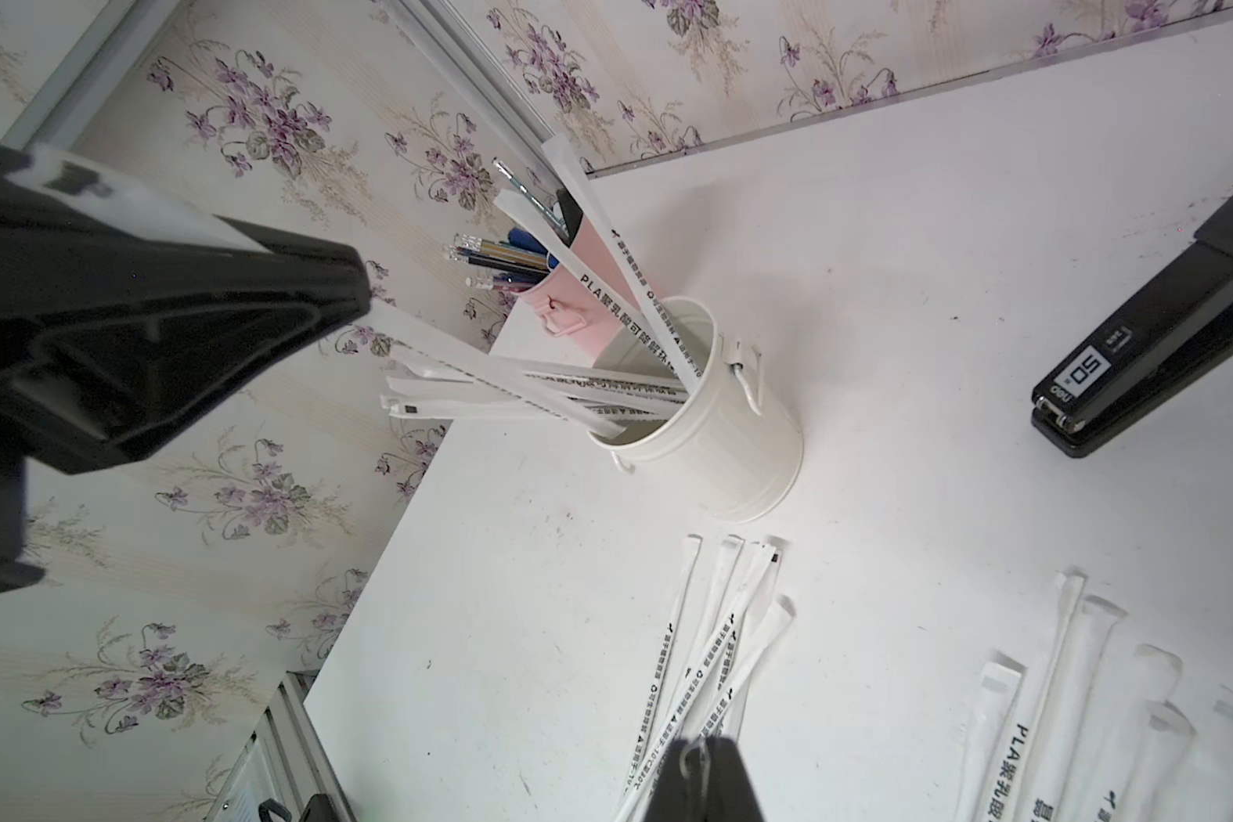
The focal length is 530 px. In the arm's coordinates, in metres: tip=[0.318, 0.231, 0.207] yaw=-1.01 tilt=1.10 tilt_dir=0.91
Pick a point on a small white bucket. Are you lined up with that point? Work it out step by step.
Small white bucket: pixel (730, 455)
Where the gripper would land if it went straight down: (938, 787)
Error right in the image ≈ -0.065 m
Error up in the image ≈ 0.153 m
Image right, in the arm's axes = (cos(yaw), sin(yaw)) = (cos(-1.01), sin(-1.01)) = (0.532, -0.847)
Image up, in the arm's axes = (-sin(yaw), cos(yaw)) = (0.847, 0.532)
Move = error right × image right + error up × image up = -0.065 × (0.532, -0.847) + 0.153 × (0.847, 0.532) = (0.095, 0.136) m
Target = tip + move = (0.318, 0.231) + (0.095, 0.136) = (0.413, 0.367) m
Length of the move = √(0.095² + 0.136²) = 0.166 m
Lined up (within 0.02 m)? 0.166 ≥ 0.02, so no
